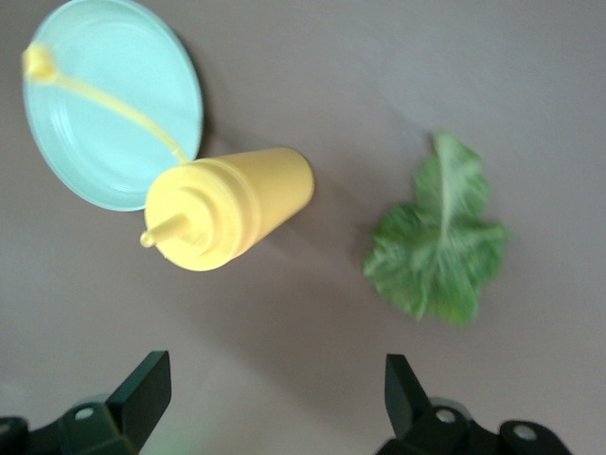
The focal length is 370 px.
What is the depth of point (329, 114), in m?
0.328
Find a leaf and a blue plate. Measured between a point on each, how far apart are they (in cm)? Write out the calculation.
Leaf: at (434, 256), depth ≈ 32.3 cm
Blue plate: at (112, 45), depth ≈ 35.5 cm
Offset in the image plane ≈ 36.5 cm
Depth offset = 35.5 − 32.3 = 3.2 cm
Straight-line distance = √(offset in the image plane² + depth offset²) = √(36.5² + 3.2²) = 36.6 cm
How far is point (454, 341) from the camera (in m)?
0.356
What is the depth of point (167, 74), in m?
0.349
